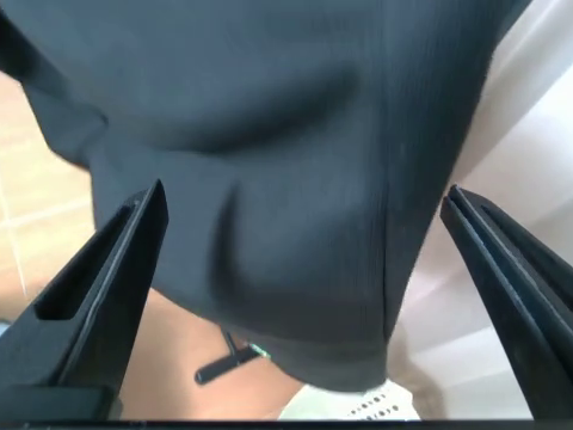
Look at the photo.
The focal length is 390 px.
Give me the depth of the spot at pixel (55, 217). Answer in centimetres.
115.3
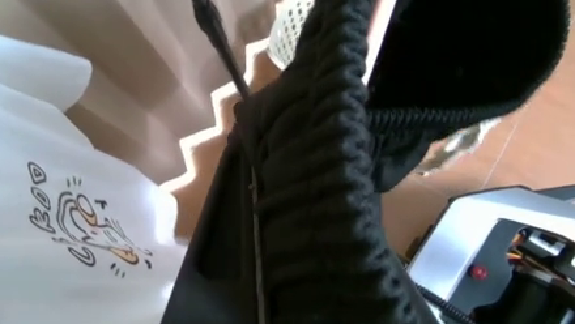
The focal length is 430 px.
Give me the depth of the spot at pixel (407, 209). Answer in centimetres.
123.6
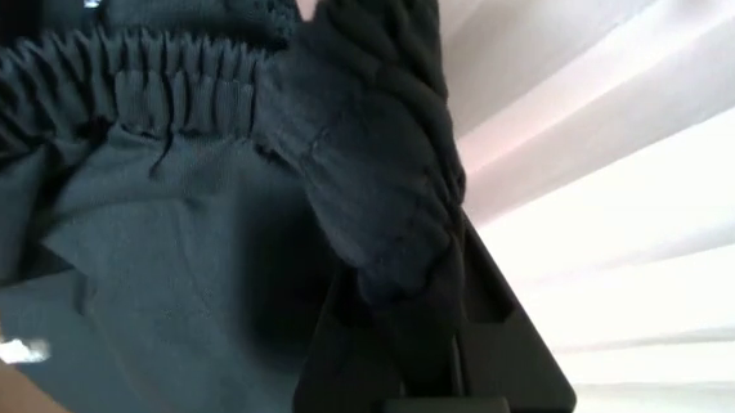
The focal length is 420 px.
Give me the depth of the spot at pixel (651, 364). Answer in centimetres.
80.5
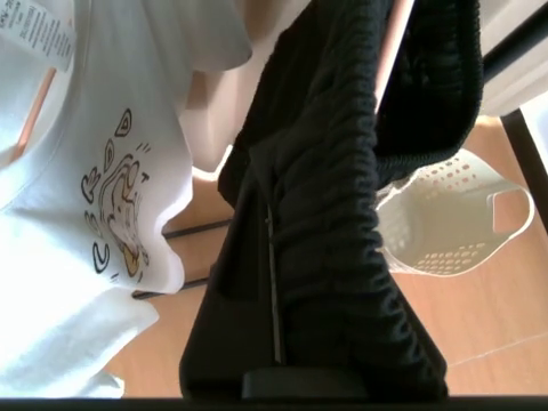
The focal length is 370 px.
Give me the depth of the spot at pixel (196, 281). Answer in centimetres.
114.5
